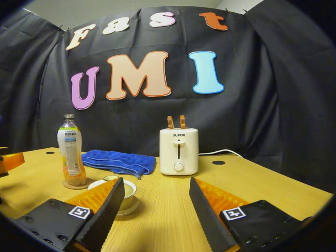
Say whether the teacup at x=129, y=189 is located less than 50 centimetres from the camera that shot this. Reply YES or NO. YES
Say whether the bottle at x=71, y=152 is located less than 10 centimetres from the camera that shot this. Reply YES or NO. NO
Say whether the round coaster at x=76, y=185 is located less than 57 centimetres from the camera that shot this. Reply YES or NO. YES
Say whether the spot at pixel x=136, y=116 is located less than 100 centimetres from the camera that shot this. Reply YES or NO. YES
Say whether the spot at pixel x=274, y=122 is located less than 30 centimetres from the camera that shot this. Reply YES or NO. NO
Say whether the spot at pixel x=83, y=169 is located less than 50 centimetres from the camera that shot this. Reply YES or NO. YES
